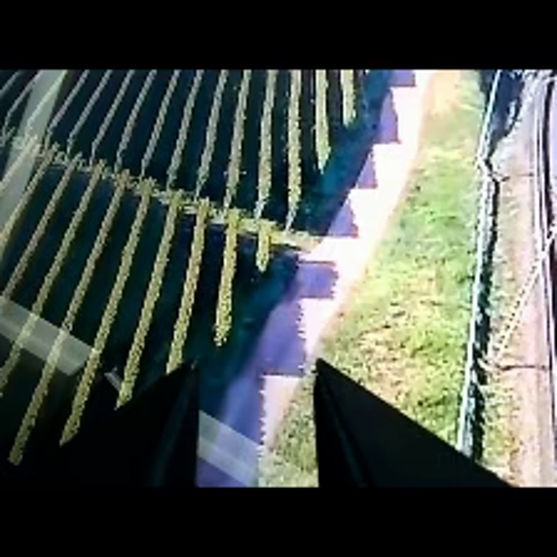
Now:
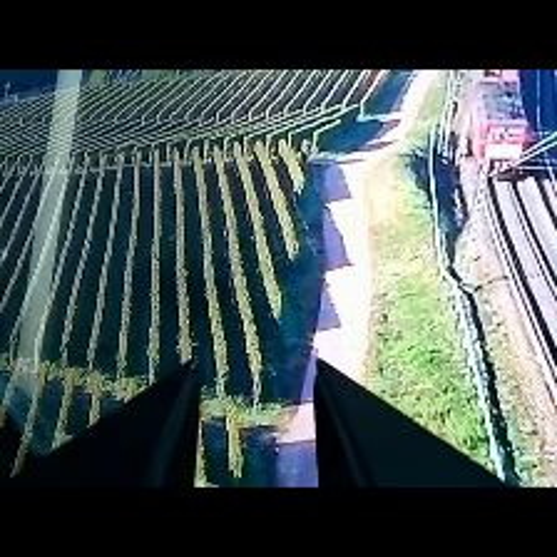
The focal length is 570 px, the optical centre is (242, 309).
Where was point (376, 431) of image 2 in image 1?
on the gripper
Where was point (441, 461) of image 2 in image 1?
on the gripper
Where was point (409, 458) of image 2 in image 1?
on the gripper
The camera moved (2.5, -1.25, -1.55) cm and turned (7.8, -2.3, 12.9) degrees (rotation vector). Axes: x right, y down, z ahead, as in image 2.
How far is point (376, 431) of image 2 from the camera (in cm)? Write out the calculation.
Same point in image 1: it moves with the camera, so can't triangulate
Depth by eye: about 15.0 cm
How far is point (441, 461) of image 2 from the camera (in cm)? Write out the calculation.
Same point in image 1: it moves with the camera, so can't triangulate
Depth by eye: about 13.3 cm
